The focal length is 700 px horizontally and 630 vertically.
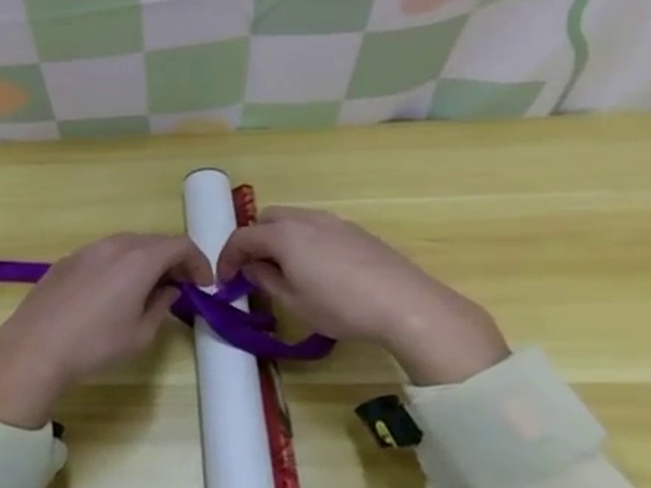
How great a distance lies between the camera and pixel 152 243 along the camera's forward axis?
0.416m

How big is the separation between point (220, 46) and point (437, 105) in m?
0.222

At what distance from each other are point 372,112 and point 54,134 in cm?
29.0

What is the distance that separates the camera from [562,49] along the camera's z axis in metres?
0.645

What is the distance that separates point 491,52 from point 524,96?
70 millimetres

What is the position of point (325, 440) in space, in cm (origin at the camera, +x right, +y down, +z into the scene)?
(-0.3, 13.9, 49.7)

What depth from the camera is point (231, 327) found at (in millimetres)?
486

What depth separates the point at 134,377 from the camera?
1.600 ft

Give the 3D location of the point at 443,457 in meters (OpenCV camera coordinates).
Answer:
(0.052, 0.115, 0.401)

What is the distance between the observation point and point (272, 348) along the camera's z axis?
0.498 metres

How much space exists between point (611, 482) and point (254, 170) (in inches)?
13.86

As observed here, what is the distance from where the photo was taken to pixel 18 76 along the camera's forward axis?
20.93 inches

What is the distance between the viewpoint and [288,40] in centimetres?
56.7

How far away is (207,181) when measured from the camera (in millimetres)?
572

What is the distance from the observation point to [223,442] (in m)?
0.445

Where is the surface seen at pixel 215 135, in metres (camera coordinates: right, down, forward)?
(-0.096, -0.110, 0.658)
